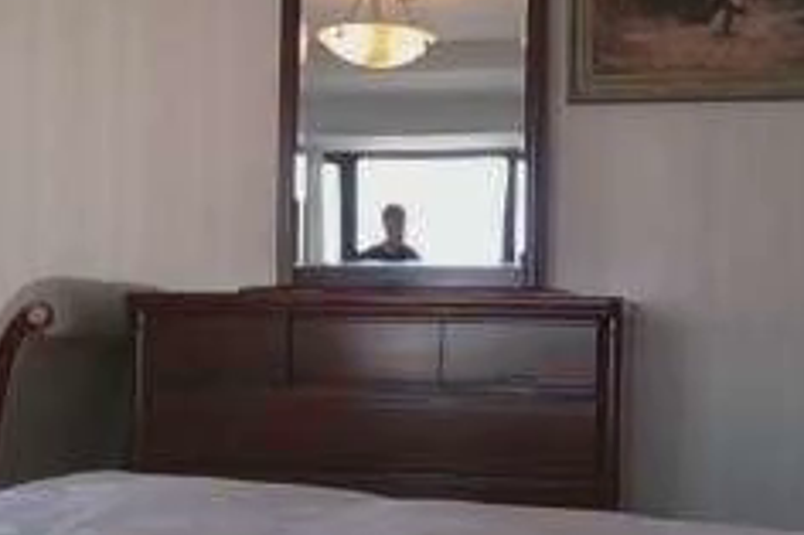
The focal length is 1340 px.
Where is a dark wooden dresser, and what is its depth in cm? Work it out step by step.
Pixel: (434, 393)
Opposite edges: (138, 384), (618, 400)
Apparent size = sqrt((618 - 138)^2 + (400 - 384)^2) = 480 px
Real size ≈ 111.5 cm
Distance = focal length * real size / apparent size = 1340 * 111.5 / 480 = 311.3 cm
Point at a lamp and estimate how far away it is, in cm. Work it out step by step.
Pixel: (383, 35)
Opposite edges: (351, 4), (418, 57)
Apparent size = sqrt((418 - 351)^2 + (57 - 4)^2) = 85 px
Real size ≈ 22.3 cm
Distance = focal length * real size / apparent size = 1340 * 22.3 / 85 = 351.6 cm
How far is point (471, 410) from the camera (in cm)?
297.5
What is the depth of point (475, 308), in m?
2.966
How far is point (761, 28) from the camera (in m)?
3.286
